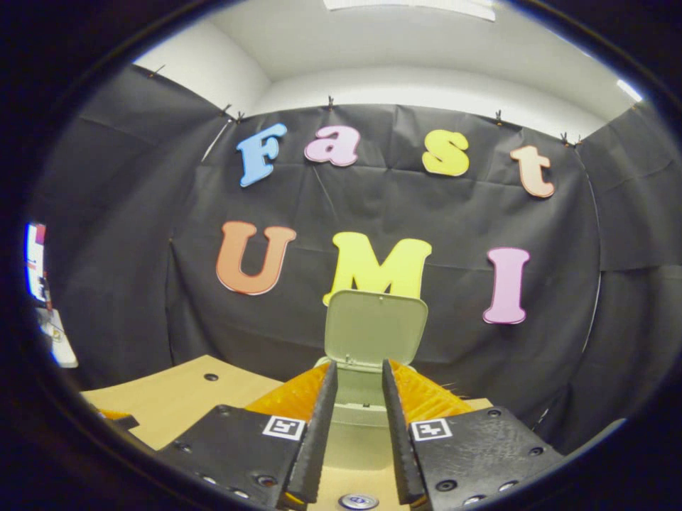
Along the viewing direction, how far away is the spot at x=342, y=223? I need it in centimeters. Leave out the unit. 81.7
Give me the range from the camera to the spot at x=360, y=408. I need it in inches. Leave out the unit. 10.2
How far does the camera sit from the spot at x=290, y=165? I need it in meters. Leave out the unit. 0.870
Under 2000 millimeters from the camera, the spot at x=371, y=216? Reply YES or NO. YES.
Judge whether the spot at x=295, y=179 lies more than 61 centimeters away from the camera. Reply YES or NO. YES.
